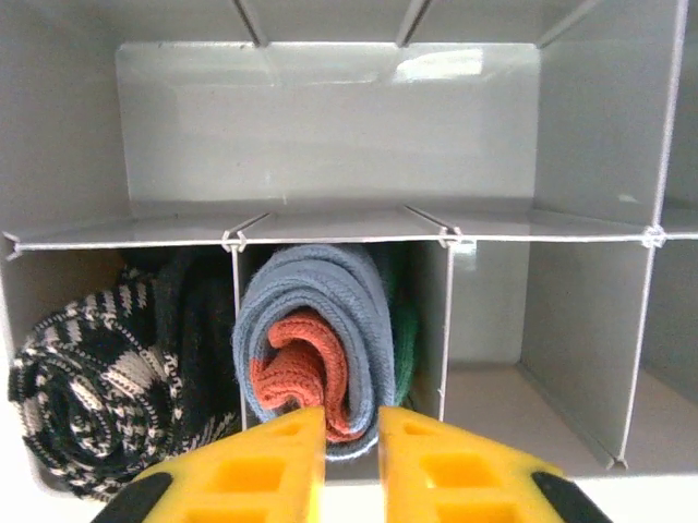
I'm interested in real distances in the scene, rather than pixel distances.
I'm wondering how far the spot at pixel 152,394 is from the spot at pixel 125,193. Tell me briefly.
That's roughly 106mm.

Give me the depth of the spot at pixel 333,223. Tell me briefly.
That's 144mm.

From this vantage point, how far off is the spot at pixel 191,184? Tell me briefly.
Maybe 190mm.

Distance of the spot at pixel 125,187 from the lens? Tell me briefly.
Depth: 186mm.

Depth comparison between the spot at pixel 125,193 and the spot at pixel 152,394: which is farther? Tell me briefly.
The spot at pixel 125,193, it's more distant.

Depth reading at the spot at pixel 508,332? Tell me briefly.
Roughly 211mm.

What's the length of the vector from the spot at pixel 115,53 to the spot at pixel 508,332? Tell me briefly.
Looks like 216mm.

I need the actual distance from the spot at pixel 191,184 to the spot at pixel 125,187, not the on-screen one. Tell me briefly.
About 28mm apart.

